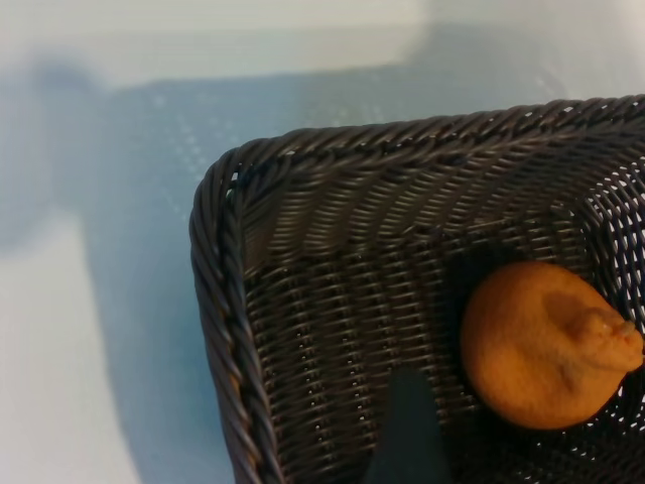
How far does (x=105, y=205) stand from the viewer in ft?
0.69

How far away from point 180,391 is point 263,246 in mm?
68

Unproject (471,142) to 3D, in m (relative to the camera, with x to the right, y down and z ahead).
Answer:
(0.050, -0.030, 0.182)

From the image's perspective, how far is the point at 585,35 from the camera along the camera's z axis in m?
0.30

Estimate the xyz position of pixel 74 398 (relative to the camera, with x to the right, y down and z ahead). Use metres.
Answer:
(-0.096, 0.064, 0.199)

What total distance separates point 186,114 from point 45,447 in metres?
0.14

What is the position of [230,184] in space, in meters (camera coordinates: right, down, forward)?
(-0.028, -0.013, 0.149)

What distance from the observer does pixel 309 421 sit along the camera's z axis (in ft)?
0.69

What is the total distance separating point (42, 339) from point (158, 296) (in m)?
0.04

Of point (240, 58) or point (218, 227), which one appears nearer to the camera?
point (218, 227)

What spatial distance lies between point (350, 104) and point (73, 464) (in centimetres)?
18.8

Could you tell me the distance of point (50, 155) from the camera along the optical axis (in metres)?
0.20

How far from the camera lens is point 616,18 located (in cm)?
30.6

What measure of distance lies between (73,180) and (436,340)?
0.17 m

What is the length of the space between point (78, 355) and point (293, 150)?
0.392 feet

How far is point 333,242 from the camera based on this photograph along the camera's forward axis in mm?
219

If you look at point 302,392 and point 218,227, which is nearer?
point 218,227

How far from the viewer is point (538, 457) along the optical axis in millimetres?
242

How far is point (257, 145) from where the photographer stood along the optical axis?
0.505 feet

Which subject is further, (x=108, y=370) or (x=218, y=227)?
(x=108, y=370)

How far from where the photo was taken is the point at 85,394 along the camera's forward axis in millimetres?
200
